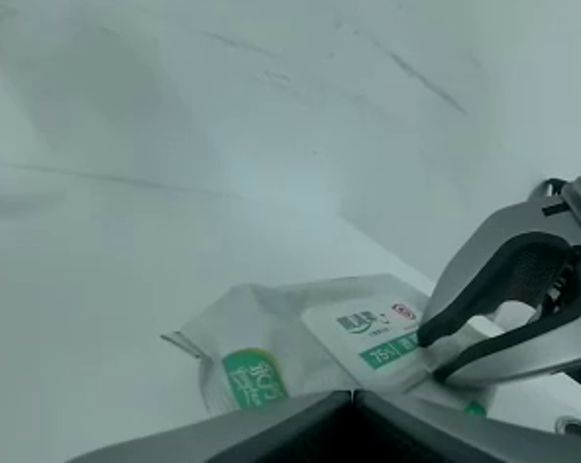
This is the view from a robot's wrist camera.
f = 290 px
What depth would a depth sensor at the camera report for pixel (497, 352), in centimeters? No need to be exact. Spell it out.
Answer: Ten centimetres.
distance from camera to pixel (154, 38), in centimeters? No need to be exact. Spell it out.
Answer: Thirty-six centimetres.
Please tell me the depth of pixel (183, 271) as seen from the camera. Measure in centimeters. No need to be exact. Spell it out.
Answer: Twenty-five centimetres.
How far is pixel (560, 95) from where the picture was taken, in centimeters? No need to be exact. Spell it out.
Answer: Eighty-nine centimetres.
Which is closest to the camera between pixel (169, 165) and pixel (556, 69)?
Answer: Pixel (169, 165).
